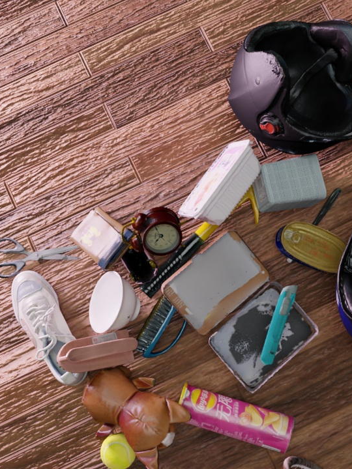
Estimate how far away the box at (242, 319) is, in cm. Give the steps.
Edges: (194, 256), (287, 362)
Real size parallel to the image plane ~ 26.1 cm
Size in the image = sqrt((287 - 194)**2 + (362 - 256)**2) = 141 px
Focal length ~ 600 px
Distance from the camera = focal length * real size / size in the image = 600 * 26.1 / 141 = 111.1 cm
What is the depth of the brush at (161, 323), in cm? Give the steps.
Edges: (174, 306), (144, 357)
Real size parallel to the image plane ~ 11.3 cm
Size in the image = sqrt((174 - 144)**2 + (357 - 306)**2) = 59 px
Distance from the camera = focal length * real size / size in the image = 600 * 11.3 / 59 = 114.9 cm
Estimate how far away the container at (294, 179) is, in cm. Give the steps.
Edges: (254, 192), (323, 177)
Real size parallel to the image plane ~ 13.4 cm
Size in the image = sqrt((323 - 254)**2 + (192 - 177)**2) = 71 px
Distance from the camera = focal length * real size / size in the image = 600 * 13.4 / 71 = 113.2 cm
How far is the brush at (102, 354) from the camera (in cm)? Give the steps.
Edges: (56, 360), (137, 343)
Real size parallel to the image plane ~ 15.0 cm
Size in the image = sqrt((137 - 56)**2 + (360 - 343)**2) = 83 px
Distance from the camera = focal length * real size / size in the image = 600 * 15.0 / 83 = 108.4 cm
